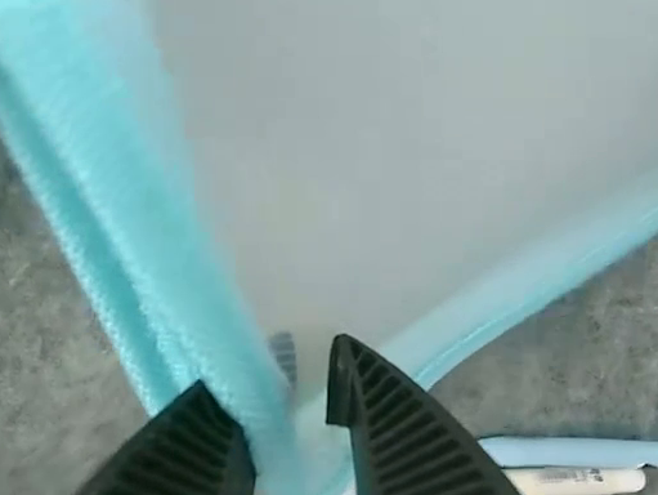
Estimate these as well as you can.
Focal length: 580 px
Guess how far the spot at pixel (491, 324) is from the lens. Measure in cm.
21.5 cm
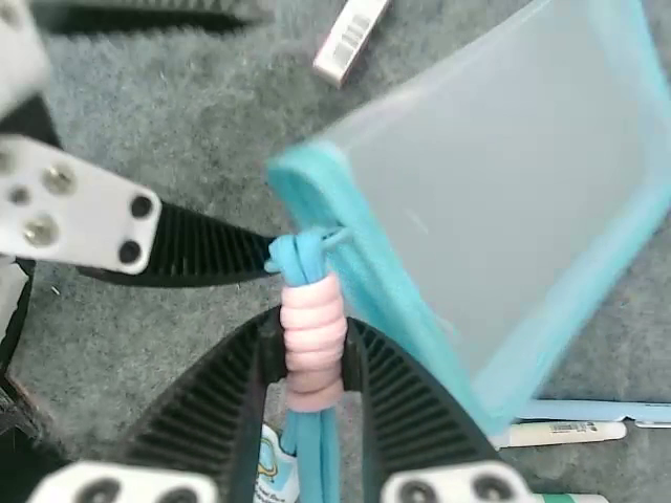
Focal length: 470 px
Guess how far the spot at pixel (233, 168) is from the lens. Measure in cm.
25.2 cm
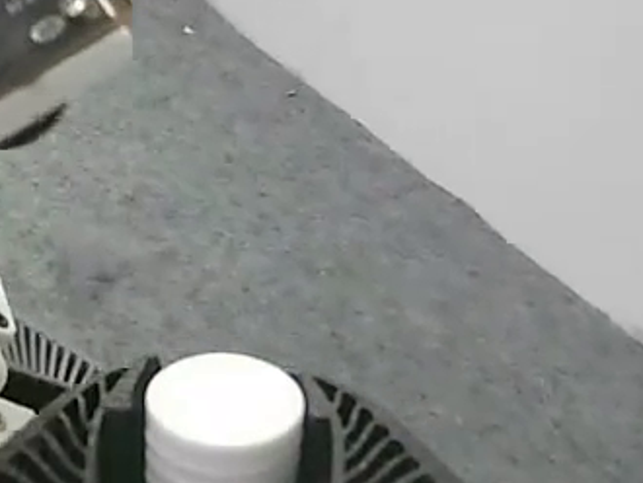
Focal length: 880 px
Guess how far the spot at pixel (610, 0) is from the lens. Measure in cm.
51.4 cm
